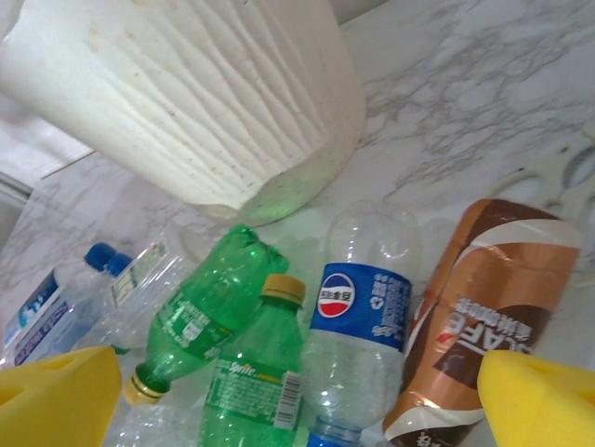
Taking depth into account, what's the distance between the blue-labelled bottle near (x=358, y=317) and the brown bottle near (x=475, y=307)? Round it. Answer in a sentence.
My estimate is 6 cm.
how far away is the brown bottle near (x=475, y=307) from the camera in this shot
Round it. Tell me briefly.
About 17 cm.
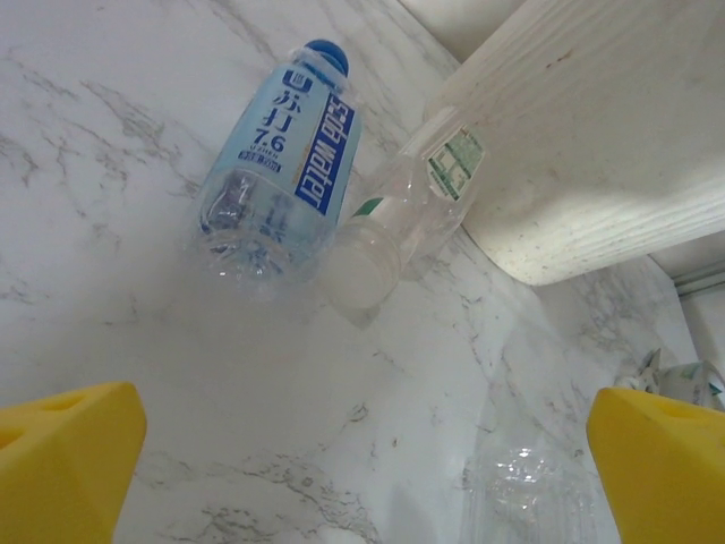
Taking depth into account, what's the distance between the point at (x=17, y=171) and the pale blue bottle near (x=278, y=170)? Round it. Answer in a sentence.
My estimate is 10 cm.
how far away is the pale blue bottle near (x=278, y=170) from the camera in this shot
Round it. Tell me briefly.
About 18 cm.
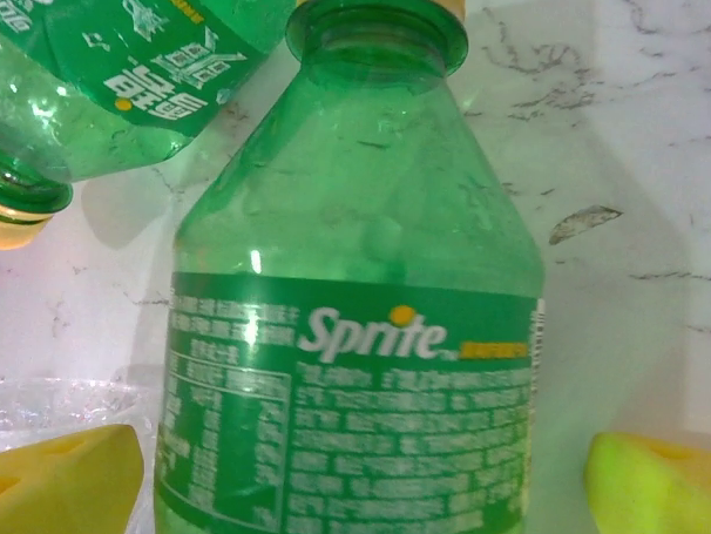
Taking depth into account, what's the distance between the point at (x=667, y=68) and the Sprite bottle near (x=358, y=340)? Round it. Answer in a sentence.
My estimate is 9 cm.
how far away is the Sprite bottle near (x=358, y=340) from the camera in this shot
Round it. Tell me briefly.
About 6 cm.
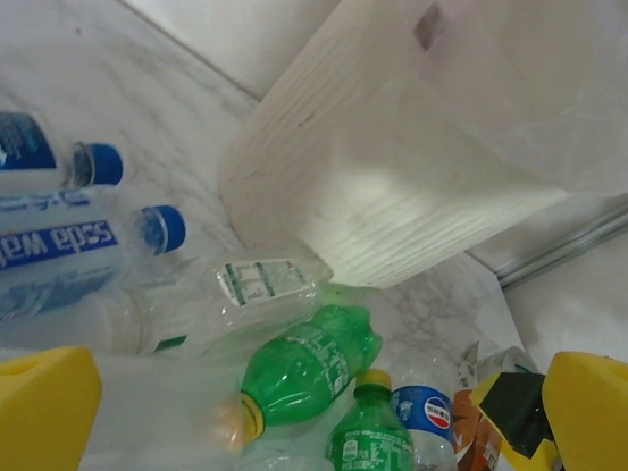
Taking depth into account, what's the distance between the point at (x=451, y=145) and the green bottles near (x=307, y=367)? Round it. Answer in a sentence.
My estimate is 17 cm.
how far away is the green bottles near (x=307, y=367) from the camera in this shot
Round it. Tell me briefly.
About 29 cm.
